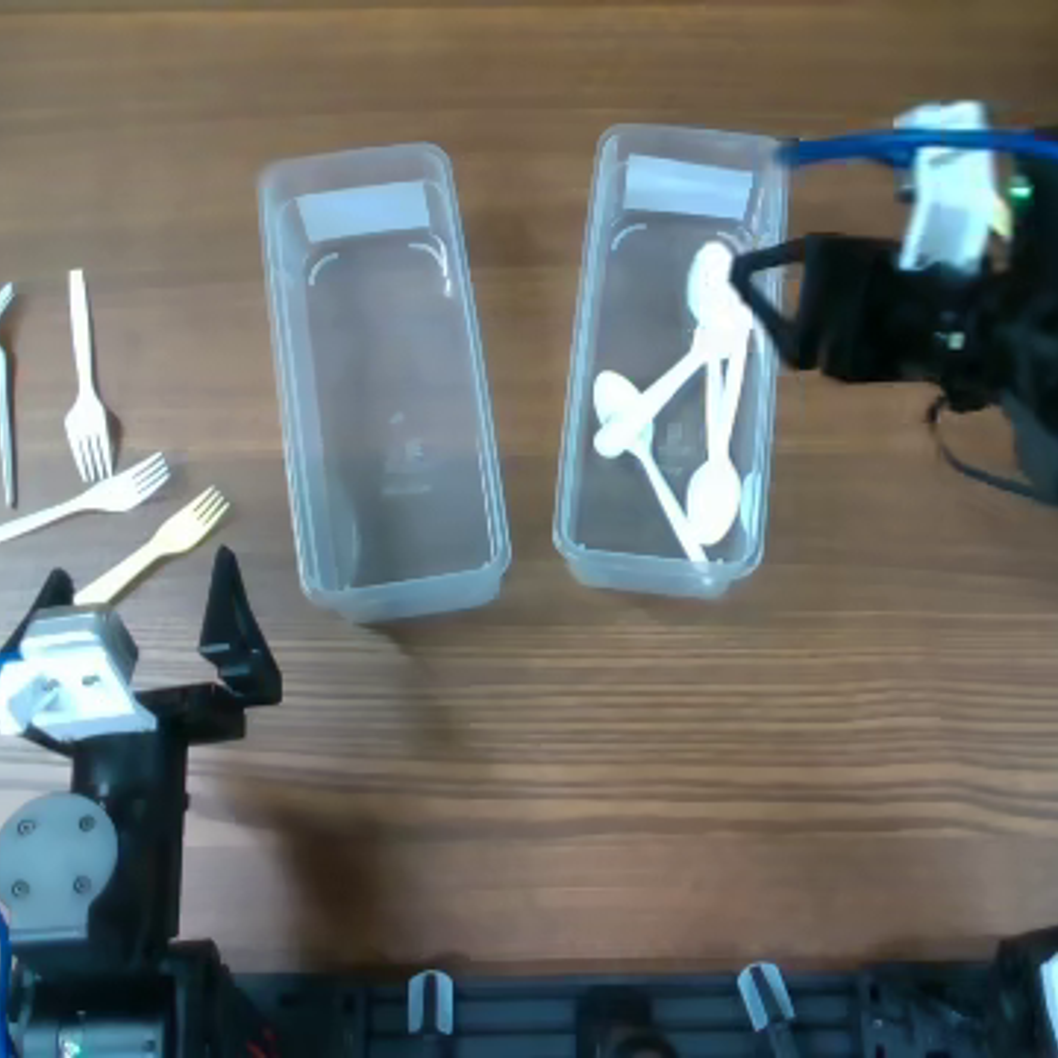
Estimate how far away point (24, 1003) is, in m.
0.642
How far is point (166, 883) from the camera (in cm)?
66.9
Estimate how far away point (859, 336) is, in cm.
63.5
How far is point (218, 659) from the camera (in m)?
0.699
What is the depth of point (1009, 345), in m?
0.595
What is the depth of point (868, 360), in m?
0.647
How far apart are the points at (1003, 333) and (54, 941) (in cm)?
49.2
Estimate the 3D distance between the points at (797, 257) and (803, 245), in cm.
0.7
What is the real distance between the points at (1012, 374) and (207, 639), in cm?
41.5
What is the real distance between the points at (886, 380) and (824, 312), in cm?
4.9
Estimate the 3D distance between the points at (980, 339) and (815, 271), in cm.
8.5
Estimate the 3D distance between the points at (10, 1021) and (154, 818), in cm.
11.2
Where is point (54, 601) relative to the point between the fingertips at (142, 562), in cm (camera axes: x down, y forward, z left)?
2.1, -0.7, 4.7
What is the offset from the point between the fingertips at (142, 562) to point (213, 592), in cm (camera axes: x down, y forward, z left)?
1.5, -3.7, -4.9
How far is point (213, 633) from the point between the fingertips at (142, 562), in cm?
8.8
